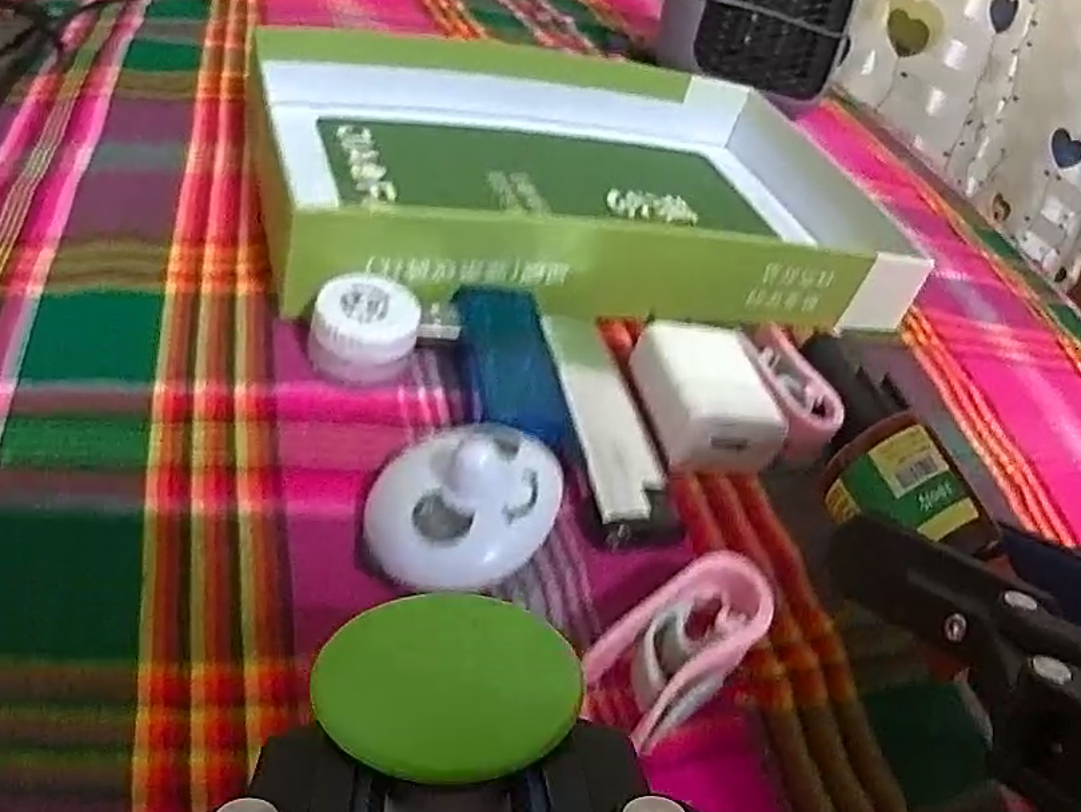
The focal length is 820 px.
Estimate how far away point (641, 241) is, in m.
0.22
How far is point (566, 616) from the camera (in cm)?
17.1
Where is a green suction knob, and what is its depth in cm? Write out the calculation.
Pixel: (434, 687)
Edges: (310, 689), (582, 689)
Size in the image = 582 - 310 = 272 px
Physical size ≈ 3.3 cm
Distance = focal length * physical size / size in the image = 820 * 3.3 / 272 = 9.9 cm
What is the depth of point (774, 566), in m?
0.19
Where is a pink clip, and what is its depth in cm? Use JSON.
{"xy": [678, 669], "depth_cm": 15.3}
